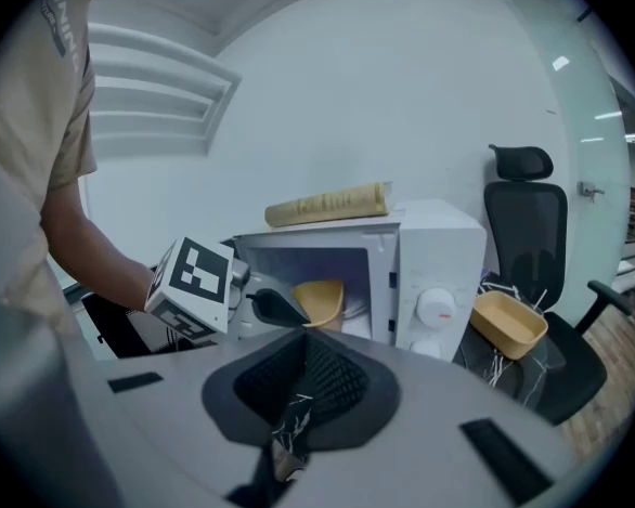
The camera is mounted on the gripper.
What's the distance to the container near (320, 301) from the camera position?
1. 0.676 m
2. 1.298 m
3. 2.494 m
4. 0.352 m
4. 0.352 m
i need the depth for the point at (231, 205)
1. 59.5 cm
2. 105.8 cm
2. 105.8 cm
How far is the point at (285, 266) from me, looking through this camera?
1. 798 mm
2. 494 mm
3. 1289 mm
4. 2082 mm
2. 494 mm
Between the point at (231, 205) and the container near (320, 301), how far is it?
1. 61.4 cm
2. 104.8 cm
2. 104.8 cm
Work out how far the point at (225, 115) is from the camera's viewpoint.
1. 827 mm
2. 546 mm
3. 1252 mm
1. 827 mm
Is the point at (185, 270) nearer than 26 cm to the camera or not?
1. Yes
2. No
1. Yes
